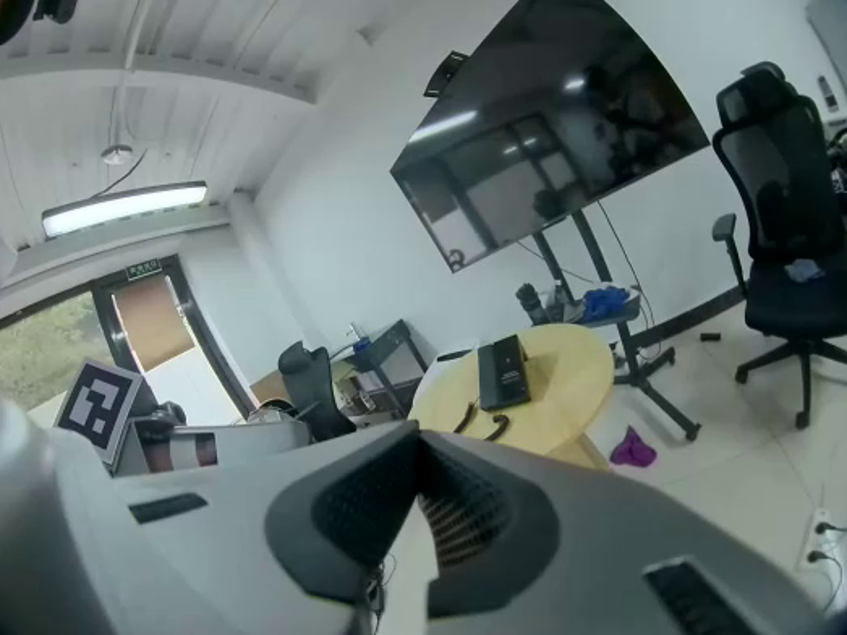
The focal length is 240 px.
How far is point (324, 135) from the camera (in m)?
1.568
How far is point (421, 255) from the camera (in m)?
1.557
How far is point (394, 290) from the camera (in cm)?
173.7
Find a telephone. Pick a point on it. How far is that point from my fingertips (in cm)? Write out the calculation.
Where the fingertips would meet: at (403, 414), depth: about 10.7 cm
Telephone: at (504, 368), depth: about 54.1 cm
Ahead = object depth - fingertip depth = 54.1 - 10.7 = 43.4 cm
Right of the fingertips: about 20.8 cm
Down from the fingertips: about 10.8 cm
Straight-line distance = sqrt(ahead^2 + right^2 + down^2) = sqrt(43.4^2 + 20.8^2 + 10.8^2) = 49.3 cm
